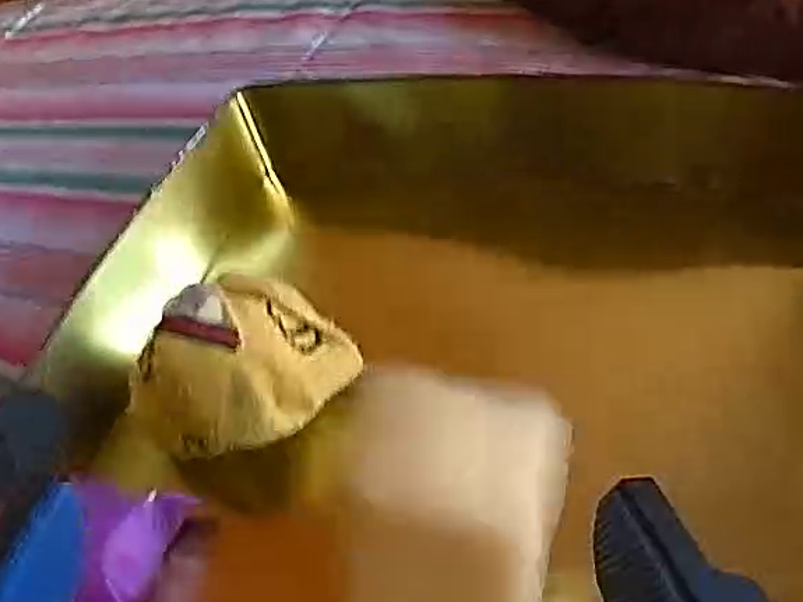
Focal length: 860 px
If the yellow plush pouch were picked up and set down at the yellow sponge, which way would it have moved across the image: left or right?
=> right
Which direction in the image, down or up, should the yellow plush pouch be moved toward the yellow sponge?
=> down
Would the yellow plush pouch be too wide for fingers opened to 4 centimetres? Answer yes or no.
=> Yes.
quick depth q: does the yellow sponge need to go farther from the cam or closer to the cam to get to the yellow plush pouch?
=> farther
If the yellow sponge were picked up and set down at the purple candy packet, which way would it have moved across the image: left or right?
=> left
